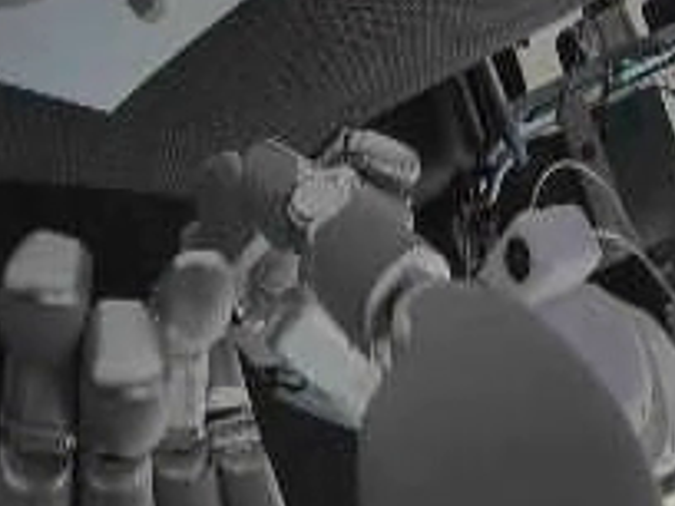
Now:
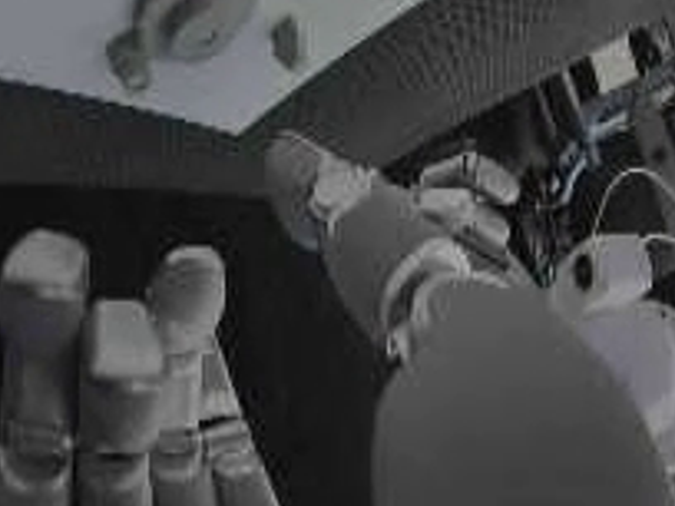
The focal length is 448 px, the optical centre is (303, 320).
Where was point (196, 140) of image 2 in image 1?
[62, 119]
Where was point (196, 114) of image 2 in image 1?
[53, 84]
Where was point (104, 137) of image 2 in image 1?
out of view
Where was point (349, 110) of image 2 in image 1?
[244, 89]
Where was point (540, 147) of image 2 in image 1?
[468, 148]
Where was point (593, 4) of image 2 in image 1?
out of view
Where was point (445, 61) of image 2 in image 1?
[354, 33]
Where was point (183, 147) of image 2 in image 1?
[48, 126]
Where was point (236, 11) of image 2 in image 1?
out of view
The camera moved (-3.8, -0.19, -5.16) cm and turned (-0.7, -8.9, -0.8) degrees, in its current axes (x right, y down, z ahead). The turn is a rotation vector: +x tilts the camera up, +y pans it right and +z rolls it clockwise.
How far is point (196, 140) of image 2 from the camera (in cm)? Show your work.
Match in image 1: (62, 119)
Lens distortion: too large to triangulate
Depth ≈ 36.3 cm
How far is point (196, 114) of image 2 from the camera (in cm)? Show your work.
Match in image 1: (53, 84)
Lens distortion: too large to triangulate
Depth ≈ 31.3 cm
